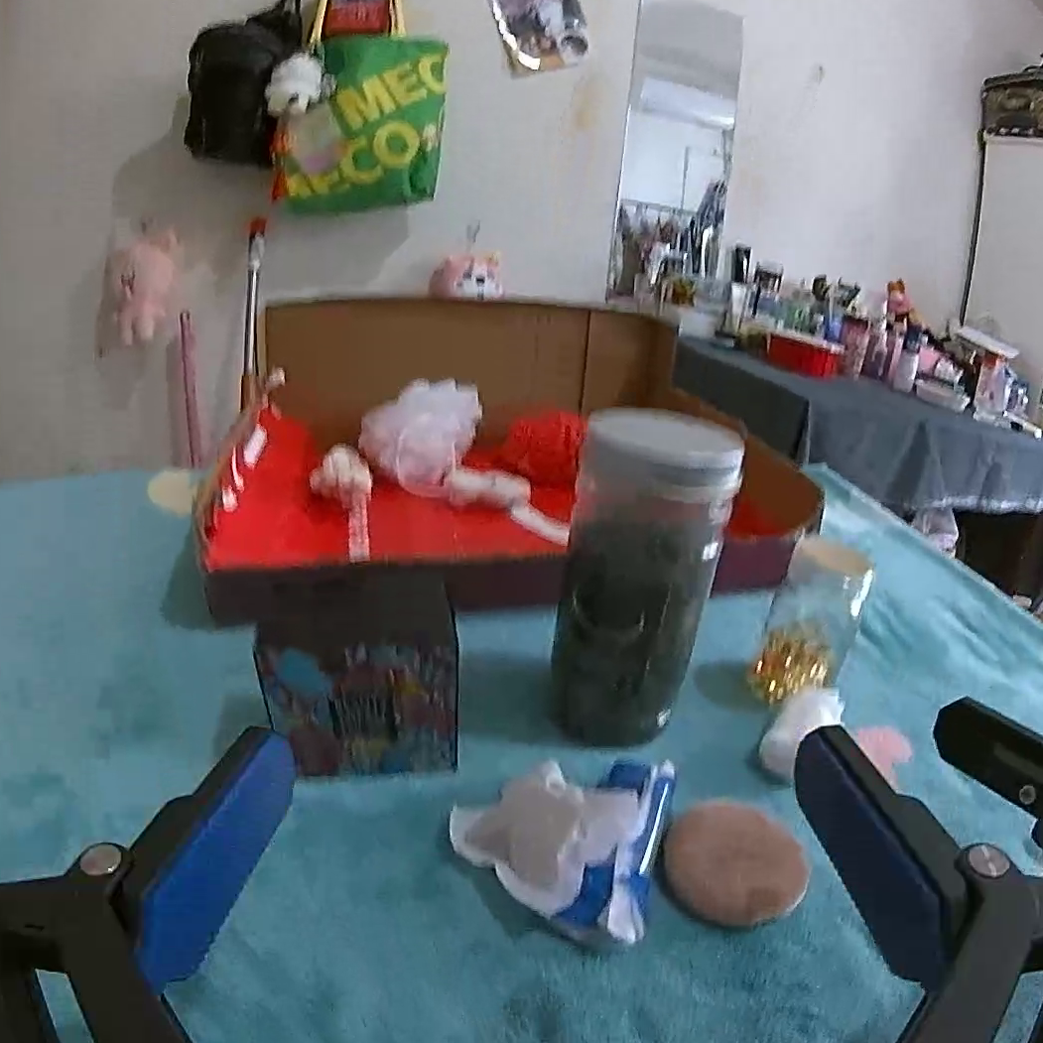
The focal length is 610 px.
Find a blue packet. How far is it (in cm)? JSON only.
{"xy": [577, 837], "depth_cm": 18.1}
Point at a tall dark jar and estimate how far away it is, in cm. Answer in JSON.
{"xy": [641, 574], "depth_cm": 20.6}
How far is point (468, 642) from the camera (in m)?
0.298
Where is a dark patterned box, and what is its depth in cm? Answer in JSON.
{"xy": [363, 678], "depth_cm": 19.2}
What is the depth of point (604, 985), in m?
0.148
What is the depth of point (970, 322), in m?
1.575
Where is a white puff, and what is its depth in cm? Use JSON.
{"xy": [423, 430], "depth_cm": 43.2}
